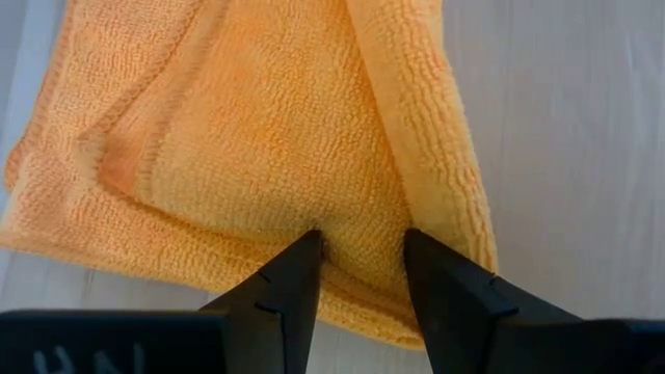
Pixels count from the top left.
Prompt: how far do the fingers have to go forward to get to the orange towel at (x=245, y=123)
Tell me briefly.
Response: Roughly 0.5 in.

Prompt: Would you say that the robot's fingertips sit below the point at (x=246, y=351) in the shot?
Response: No.

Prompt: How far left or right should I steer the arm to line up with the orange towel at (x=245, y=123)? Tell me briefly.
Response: Just about 1.5 in to the left.

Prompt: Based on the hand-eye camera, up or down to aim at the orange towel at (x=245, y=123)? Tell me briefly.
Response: Up from the camera's view.

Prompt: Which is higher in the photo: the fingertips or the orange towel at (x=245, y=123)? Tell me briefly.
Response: The orange towel at (x=245, y=123) is higher in the photo.

